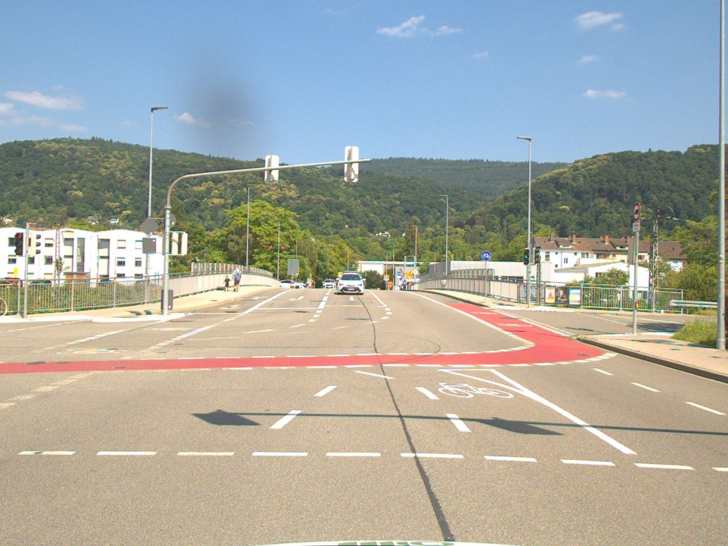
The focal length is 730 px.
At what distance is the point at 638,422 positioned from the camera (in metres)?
8.47

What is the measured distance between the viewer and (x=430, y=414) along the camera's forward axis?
8.24 meters

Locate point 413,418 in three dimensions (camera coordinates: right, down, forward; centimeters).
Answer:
(54, 152, 806)

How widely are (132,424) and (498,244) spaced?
38.1 m

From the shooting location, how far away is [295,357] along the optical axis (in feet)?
46.4

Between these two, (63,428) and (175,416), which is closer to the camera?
(63,428)

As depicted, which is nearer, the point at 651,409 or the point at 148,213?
the point at 651,409

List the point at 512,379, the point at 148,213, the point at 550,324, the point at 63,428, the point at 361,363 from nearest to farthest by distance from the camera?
the point at 63,428 < the point at 512,379 < the point at 361,363 < the point at 550,324 < the point at 148,213

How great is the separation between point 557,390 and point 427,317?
18.3m

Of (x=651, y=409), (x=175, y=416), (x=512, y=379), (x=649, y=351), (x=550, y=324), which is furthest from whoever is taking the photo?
(x=550, y=324)

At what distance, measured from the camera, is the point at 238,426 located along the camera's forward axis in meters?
7.58

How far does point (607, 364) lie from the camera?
15.0 meters

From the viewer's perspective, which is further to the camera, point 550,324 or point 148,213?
point 148,213

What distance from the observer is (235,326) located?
22.9 meters

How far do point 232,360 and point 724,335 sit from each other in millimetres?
12082

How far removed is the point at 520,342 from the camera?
768 inches

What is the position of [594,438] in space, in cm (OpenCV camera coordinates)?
(233, 159, 746)

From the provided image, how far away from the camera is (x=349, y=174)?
2852 cm

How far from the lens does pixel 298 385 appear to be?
10461mm

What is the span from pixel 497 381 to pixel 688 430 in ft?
12.0

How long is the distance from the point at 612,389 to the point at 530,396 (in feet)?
6.51

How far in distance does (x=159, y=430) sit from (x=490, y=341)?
13015mm

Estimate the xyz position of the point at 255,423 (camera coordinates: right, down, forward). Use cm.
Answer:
(-115, 151, 776)
